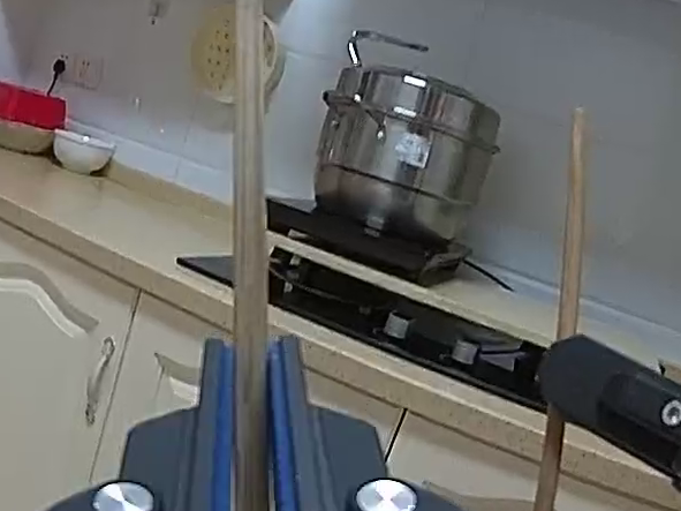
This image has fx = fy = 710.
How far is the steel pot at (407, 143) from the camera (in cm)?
112.6
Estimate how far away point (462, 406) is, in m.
0.76
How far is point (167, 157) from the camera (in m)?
1.68
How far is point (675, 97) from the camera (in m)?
1.15
